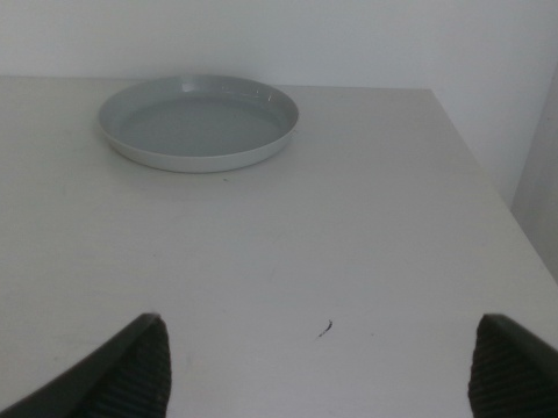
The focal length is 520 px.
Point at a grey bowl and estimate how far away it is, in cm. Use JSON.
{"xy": [188, 123], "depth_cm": 52.2}
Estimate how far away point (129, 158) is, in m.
0.45
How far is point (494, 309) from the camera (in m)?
0.33
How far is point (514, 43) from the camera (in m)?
0.61
